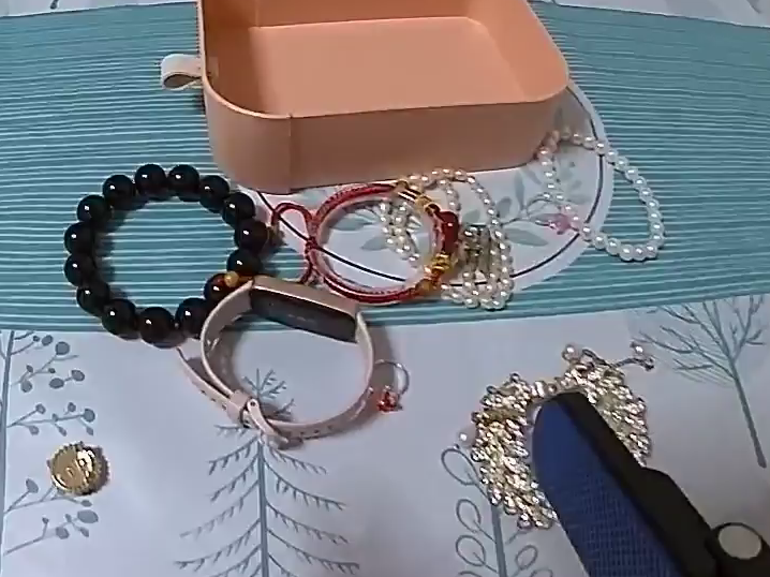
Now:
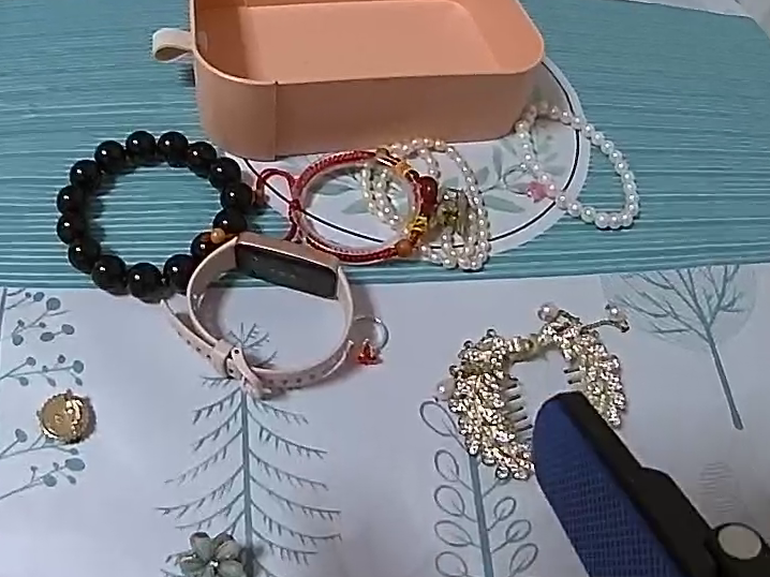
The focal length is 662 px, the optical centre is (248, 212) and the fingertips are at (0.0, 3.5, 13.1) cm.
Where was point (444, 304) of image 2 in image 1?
[466, 347]
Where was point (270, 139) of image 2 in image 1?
[285, 171]
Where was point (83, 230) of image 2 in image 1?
[92, 270]
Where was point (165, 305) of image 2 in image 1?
[177, 350]
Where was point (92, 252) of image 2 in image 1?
[102, 294]
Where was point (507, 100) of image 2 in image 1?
[530, 126]
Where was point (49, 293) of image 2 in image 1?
[58, 336]
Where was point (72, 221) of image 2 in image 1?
[80, 262]
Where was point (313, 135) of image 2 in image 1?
[329, 166]
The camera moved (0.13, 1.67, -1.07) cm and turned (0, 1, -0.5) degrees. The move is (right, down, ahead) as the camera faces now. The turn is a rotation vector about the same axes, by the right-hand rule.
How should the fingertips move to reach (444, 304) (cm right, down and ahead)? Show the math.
Same point in image 1: (466, 347)
Lens distortion: too large to triangulate
Estimated depth ~ 26.8 cm
Right of the camera ~ 8.2 cm
Down from the camera ~ 3.9 cm
From the fingertips = (right, down, depth) - fingertips = (8.2, 3.9, 26.8) - (0.0, 3.5, 13.1) = (8.2, 0.4, 13.7) cm
If I closed now, would that point be between the fingertips? no
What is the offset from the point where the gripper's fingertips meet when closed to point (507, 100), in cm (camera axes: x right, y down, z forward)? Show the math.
Same point in image 1: (530, 126)
Lens distortion: too large to triangulate
Estimated depth ~ 30.4 cm
Right of the camera ~ 12.7 cm
Down from the camera ~ -5.5 cm
From the fingertips = (right, down, depth) - fingertips = (12.7, -5.5, 30.4) - (0.0, 3.5, 13.1) = (12.7, -9.0, 17.3) cm
If I closed now, would that point be between the fingertips? no
